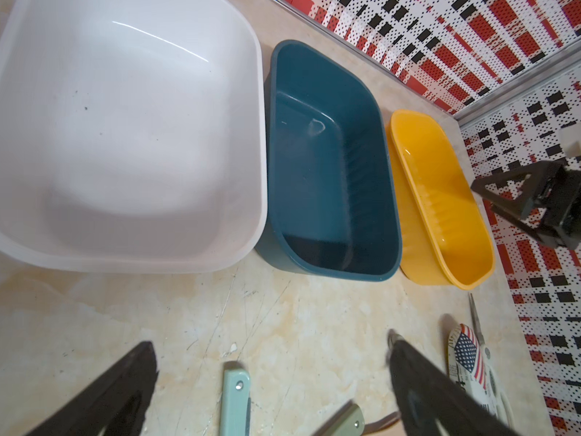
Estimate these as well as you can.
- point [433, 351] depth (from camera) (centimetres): 35.7
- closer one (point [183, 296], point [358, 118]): point [183, 296]
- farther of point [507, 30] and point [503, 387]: point [507, 30]
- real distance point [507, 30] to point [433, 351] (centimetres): 61.7
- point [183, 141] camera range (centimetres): 23.1
